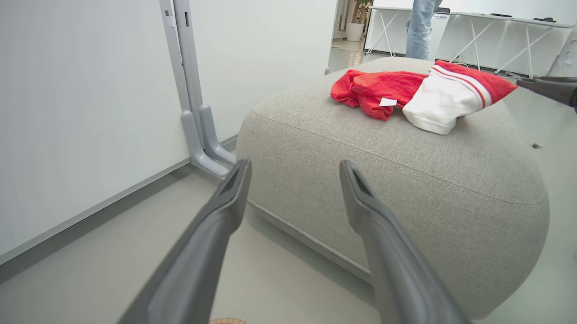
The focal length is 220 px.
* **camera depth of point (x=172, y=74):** 596 mm.
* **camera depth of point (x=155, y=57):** 545 mm.
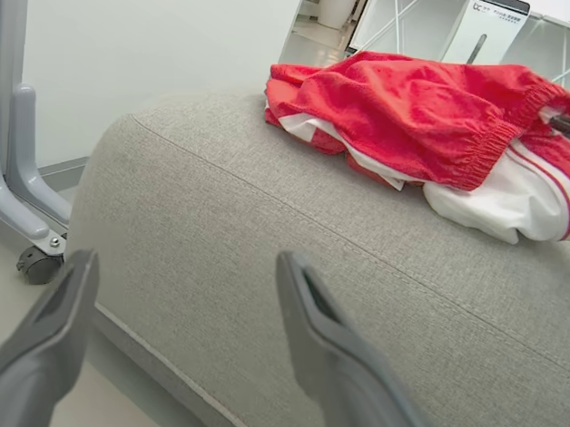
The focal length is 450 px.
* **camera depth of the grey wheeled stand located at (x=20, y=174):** 666 mm.
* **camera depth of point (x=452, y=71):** 443 mm.
